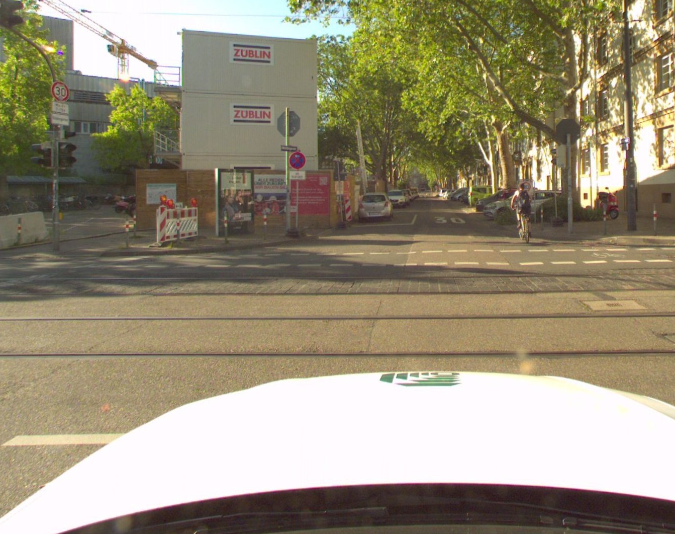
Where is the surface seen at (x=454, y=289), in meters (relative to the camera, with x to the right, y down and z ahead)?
(1.92, 0.35, 7.85)

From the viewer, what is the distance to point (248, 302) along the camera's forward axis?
7598mm

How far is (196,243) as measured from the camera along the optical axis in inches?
625

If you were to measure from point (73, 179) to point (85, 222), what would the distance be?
28.6 m

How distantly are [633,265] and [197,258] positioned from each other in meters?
10.2

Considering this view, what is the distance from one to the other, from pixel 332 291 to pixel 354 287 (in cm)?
37

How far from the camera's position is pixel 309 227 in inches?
855

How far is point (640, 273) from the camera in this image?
8.50 metres

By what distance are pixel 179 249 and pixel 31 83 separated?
3035cm

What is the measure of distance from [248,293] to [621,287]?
19.8 ft

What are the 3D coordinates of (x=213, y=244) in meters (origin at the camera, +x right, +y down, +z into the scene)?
(-3.60, -0.73, 15.56)

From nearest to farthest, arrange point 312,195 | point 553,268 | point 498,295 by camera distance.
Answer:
point 498,295
point 553,268
point 312,195

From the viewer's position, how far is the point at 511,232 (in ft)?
57.0

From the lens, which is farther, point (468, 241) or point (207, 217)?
point (207, 217)

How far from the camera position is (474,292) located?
761 cm

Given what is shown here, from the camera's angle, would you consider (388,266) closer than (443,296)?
No

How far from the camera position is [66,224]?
2648 centimetres

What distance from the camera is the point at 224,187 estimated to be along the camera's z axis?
1773 centimetres

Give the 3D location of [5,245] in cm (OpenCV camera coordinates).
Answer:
(-1023, -85, 1728)

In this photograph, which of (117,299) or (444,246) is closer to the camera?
(117,299)

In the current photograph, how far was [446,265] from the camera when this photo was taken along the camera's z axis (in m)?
10.2

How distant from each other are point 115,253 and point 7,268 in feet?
8.10

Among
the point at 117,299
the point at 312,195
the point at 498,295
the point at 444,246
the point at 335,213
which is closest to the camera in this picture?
the point at 498,295
